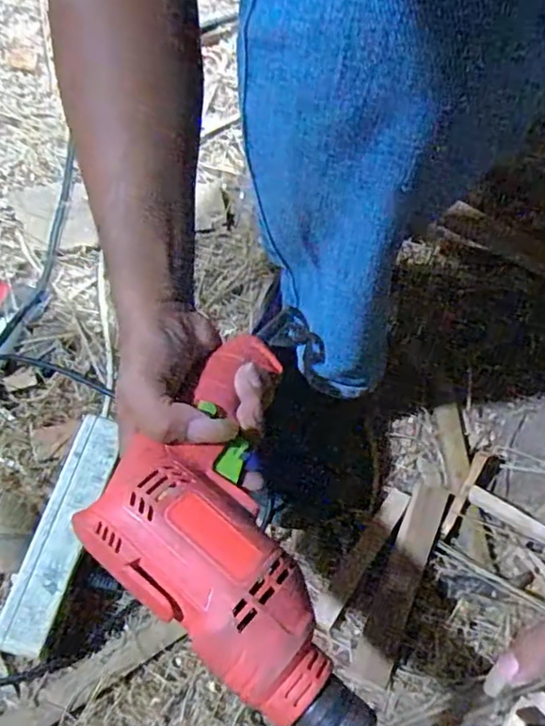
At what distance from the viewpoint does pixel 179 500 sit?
0.30 meters

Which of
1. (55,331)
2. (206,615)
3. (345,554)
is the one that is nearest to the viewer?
(206,615)

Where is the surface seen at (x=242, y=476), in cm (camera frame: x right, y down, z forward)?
(-1.8, 6.7, 34.5)

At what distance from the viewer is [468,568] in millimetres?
518

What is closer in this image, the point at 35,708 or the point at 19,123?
the point at 35,708

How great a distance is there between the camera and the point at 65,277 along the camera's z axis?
633 mm

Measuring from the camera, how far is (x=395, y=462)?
580 mm

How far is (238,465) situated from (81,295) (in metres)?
0.35

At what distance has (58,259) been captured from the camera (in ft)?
2.10

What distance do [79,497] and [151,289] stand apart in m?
0.20

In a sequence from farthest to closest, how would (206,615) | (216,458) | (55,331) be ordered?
(55,331)
(216,458)
(206,615)

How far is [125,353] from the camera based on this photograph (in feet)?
1.14

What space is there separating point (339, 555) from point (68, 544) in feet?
0.76

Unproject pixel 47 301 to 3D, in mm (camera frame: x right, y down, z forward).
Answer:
(-232, -63, 610)

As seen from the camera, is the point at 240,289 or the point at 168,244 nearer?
the point at 168,244

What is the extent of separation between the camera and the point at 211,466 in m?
0.34

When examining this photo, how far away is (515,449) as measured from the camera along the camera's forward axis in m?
0.62

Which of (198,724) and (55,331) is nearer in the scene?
(198,724)

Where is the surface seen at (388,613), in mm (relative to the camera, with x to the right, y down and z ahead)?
(95, 206, 479)

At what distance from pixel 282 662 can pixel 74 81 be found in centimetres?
36.3

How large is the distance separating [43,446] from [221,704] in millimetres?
277

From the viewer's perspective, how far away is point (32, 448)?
0.54m

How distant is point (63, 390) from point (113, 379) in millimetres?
53
